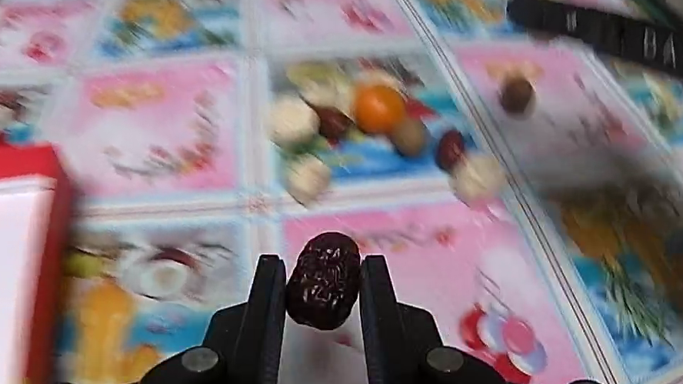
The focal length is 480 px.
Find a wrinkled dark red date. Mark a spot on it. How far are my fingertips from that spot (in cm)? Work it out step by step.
Where the fingertips would meet: pixel (321, 269), depth ≈ 13.1 cm
Wrinkled dark red date: pixel (322, 288), depth ≈ 11.8 cm
Ahead = object depth − fingertip depth = 11.8 − 13.1 = -1.3 cm
Right of the fingertips ≈ 0.0 cm
Down from the fingertips ≈ 0.2 cm
Distance = √(ahead² + right² + down²) = √((-1.3)² + 0.0² + 0.2²) = 1.3 cm
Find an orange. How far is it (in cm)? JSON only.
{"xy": [379, 108], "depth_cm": 27.4}
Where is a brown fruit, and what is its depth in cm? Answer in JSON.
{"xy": [516, 94], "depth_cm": 29.9}
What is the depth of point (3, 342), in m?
0.160
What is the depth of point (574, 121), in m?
0.306
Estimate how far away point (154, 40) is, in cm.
37.2
